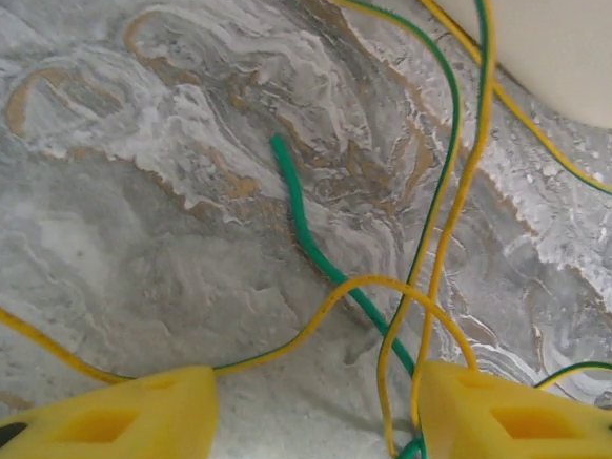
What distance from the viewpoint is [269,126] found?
3.75 inches

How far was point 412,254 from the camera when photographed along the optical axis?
11.1 centimetres

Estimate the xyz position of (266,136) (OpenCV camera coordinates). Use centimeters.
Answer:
(-0.9, -2.2, 9.5)

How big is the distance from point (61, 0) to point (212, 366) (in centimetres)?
8.1

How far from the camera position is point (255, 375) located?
97mm

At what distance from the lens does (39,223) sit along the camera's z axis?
8.0 centimetres

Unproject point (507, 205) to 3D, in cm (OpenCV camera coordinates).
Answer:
(6.0, -0.7, 12.2)

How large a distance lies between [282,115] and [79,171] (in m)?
0.045

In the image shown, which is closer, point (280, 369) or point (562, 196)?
point (280, 369)

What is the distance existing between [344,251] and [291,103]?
3.8cm

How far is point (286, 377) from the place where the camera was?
3.91 inches

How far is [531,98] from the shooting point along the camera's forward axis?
0.405ft

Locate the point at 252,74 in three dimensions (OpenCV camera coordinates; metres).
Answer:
(-0.012, -0.035, 0.093)

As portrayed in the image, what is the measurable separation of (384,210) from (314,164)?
0.022 meters

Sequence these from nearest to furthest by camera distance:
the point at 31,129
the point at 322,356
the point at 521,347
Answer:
the point at 31,129 → the point at 322,356 → the point at 521,347

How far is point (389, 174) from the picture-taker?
0.352 feet

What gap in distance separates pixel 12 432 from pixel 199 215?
4.9cm

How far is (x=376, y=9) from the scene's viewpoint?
0.340 ft

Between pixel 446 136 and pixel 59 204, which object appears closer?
pixel 59 204

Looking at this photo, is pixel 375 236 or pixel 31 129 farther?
pixel 375 236

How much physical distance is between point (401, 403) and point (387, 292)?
1.24 inches

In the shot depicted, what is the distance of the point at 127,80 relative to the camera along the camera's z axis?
84 millimetres

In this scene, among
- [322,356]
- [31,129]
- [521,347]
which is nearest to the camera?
[31,129]
